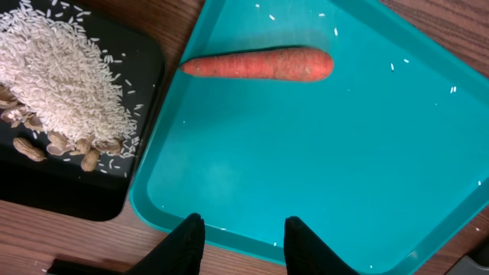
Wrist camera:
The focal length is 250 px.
What's the overall length of the carrot?
Around 0.126 meters long.
I need the width of the carrot.
Best guess: 0.022 meters.
What's the length of the vector from the black tray at (145, 69) to the carrot at (260, 64)?
It's about 0.101 meters.
